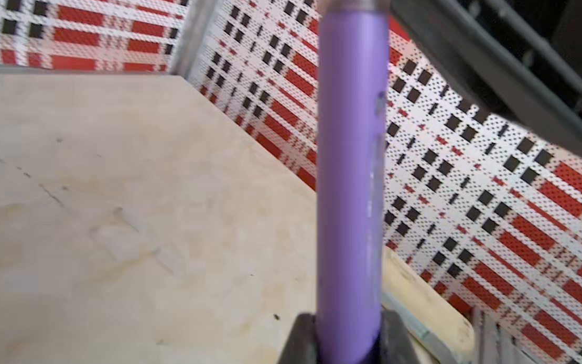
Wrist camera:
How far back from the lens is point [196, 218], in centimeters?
46.7 cm
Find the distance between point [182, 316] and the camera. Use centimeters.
36.6 cm
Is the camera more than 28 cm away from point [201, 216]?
yes
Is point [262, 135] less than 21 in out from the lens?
no
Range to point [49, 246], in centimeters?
36.2 cm
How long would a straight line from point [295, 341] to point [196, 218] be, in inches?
16.1 in
